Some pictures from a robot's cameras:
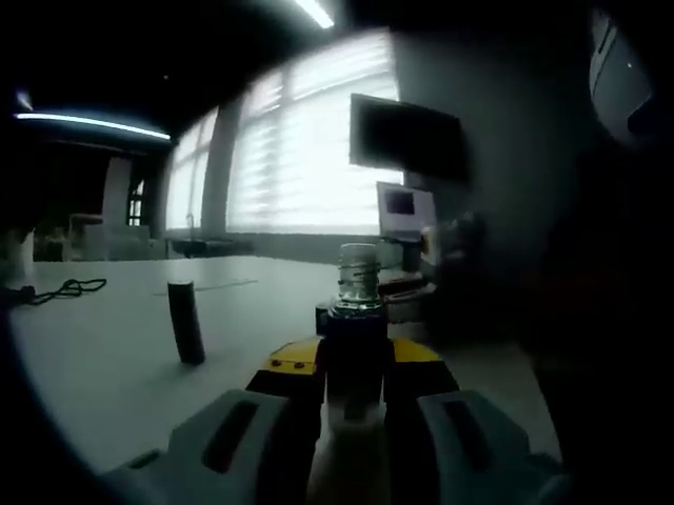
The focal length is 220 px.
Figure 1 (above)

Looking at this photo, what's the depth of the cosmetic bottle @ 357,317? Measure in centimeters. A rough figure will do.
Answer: roughly 10 centimetres
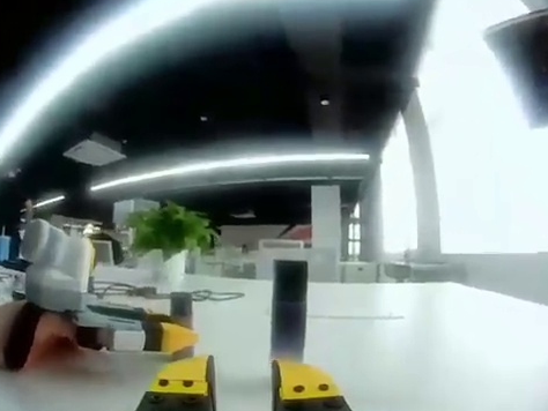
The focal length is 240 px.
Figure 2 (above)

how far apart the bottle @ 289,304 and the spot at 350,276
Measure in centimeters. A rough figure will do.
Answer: roughly 265 centimetres
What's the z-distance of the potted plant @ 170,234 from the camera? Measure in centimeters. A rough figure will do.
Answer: roughly 81 centimetres
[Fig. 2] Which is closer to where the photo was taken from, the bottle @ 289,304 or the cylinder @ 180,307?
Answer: the bottle
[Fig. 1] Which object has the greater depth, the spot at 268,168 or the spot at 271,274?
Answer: the spot at 268,168
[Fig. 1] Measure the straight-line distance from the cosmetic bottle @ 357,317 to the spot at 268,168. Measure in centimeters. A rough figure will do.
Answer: roughly 185 centimetres
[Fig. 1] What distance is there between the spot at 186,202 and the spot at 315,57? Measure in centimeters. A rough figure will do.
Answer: roughly 249 centimetres
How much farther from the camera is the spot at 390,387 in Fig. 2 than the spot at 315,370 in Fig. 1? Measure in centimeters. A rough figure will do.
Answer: 8 centimetres
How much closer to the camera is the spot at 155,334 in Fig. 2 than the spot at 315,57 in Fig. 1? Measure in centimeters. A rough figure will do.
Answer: 126 centimetres
